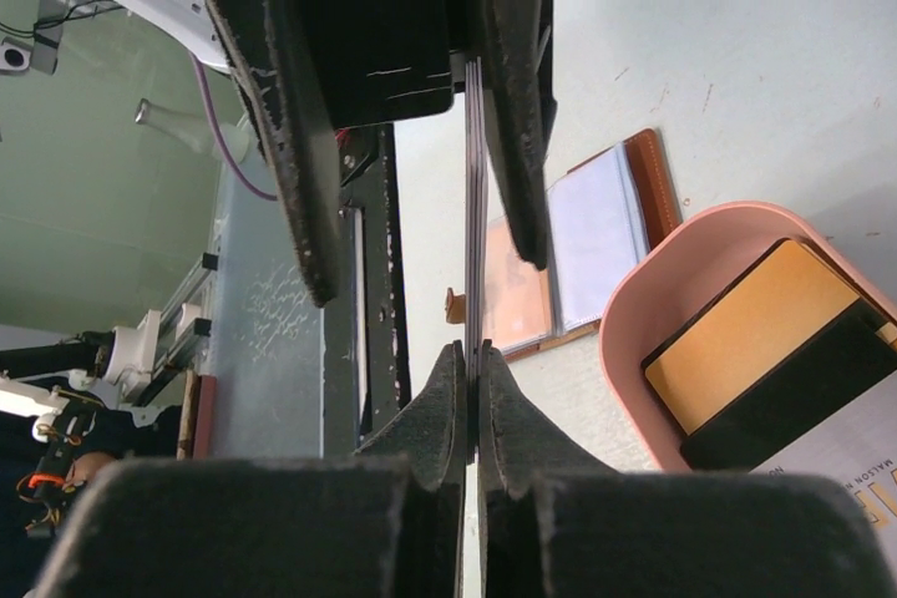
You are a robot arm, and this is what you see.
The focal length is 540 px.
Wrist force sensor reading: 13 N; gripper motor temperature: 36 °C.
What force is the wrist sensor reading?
The wrist force sensor is reading 13 N.

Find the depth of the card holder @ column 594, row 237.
Approximately 0.303 metres.

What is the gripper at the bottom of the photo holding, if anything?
It is holding some thin, flat, greyish strips or sheets seen edge-on.

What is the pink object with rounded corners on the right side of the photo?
It is an open bin or tray with some items inside it.

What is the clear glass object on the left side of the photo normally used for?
It is a bottle, normally used for holding liquids.

